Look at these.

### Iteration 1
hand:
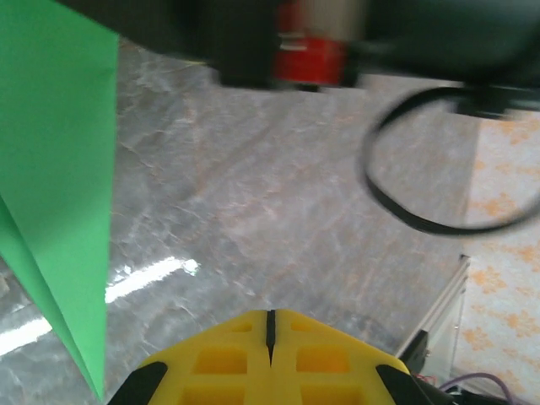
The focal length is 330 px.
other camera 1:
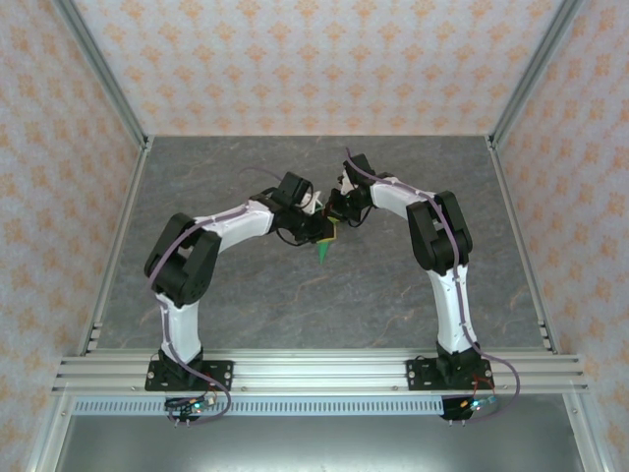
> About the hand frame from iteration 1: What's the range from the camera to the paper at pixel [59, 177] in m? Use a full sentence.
The estimated depth of the paper at pixel [59, 177] from the camera is 0.110 metres.
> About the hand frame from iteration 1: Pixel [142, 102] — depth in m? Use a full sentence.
The range from the camera to pixel [142, 102] is 0.125 metres.

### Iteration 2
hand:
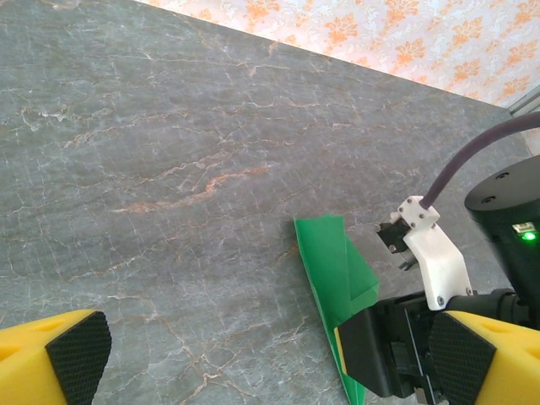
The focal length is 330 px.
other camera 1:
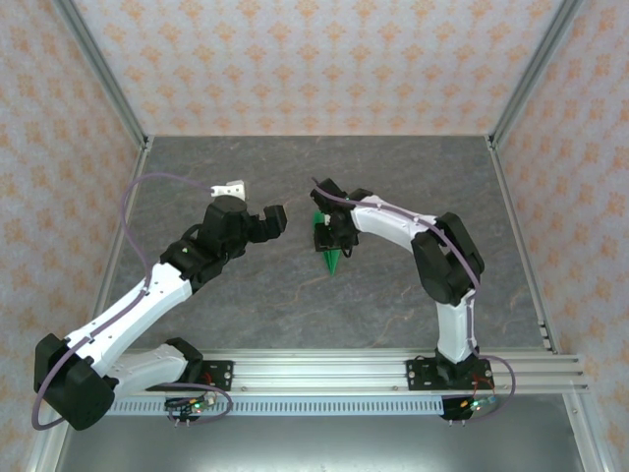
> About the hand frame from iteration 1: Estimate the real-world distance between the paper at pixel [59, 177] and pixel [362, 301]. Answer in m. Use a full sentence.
Measured in 3D, the distance from the paper at pixel [59, 177] to pixel [362, 301] is 0.272 metres.
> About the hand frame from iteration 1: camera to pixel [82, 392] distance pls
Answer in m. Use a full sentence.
Pixel [82, 392] appears at a camera distance of 0.132 metres.
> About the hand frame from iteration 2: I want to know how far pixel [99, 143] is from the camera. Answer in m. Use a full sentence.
The distance from the camera to pixel [99, 143] comes out to 0.332 metres.
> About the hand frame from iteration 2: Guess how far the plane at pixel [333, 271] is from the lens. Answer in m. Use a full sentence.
The z-distance from the camera to the plane at pixel [333, 271] is 0.345 metres.
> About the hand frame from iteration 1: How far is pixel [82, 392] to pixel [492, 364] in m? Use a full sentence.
The straight-line distance between pixel [82, 392] and pixel [492, 364] is 0.775 metres.
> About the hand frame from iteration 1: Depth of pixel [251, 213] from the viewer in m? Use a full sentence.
From where the picture was taken, pixel [251, 213] is about 0.179 metres away.
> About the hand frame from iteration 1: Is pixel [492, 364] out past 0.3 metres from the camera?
yes
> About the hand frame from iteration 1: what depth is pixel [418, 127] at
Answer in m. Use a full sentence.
In camera coordinates, pixel [418, 127] has a depth of 0.318 metres.
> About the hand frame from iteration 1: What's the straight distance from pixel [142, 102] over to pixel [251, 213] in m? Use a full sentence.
distance from pixel [142, 102] to pixel [251, 213] is roughly 0.080 metres
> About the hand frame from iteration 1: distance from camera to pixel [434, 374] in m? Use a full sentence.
Pixel [434, 374] lies at roughly 0.590 metres from the camera.
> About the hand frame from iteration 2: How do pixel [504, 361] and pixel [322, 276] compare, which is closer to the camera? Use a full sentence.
Pixel [504, 361] and pixel [322, 276] differ in depth, and the closer of them is pixel [504, 361].
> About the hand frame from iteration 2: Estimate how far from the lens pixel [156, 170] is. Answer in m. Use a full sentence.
Pixel [156, 170] sits 0.342 metres from the camera.
